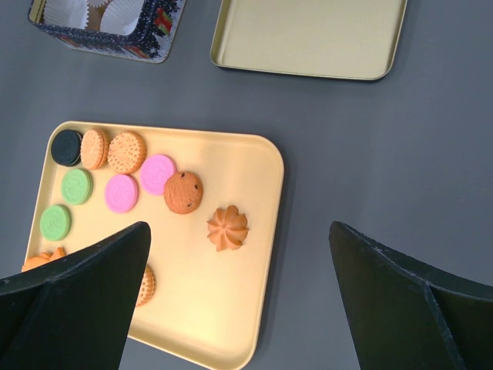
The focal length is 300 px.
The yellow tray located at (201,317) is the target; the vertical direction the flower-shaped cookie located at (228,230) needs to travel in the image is down.
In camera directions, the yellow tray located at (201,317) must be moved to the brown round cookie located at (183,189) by 2 cm to the left, 13 cm up and 1 cm forward.
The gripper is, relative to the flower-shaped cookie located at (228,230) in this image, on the right.
